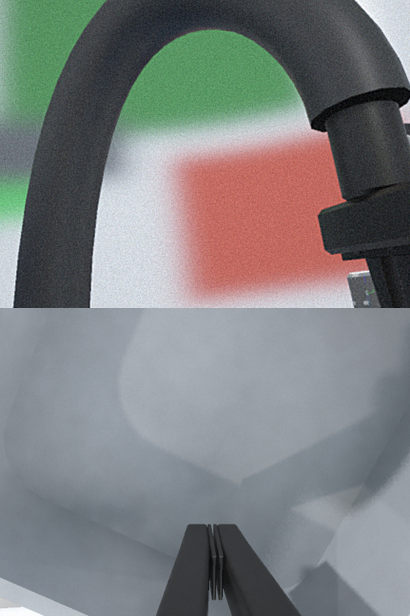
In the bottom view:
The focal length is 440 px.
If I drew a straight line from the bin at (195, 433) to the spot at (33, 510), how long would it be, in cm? It's about 7.4 centimeters.
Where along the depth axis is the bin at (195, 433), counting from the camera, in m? I'd estimate 0.189 meters.
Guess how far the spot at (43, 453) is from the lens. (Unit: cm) It's 18.8 centimeters away.
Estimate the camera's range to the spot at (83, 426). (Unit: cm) I'd estimate 18.7 centimeters.
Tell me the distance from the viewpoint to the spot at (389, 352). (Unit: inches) 7.3 inches or so.
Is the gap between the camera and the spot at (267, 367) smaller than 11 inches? yes
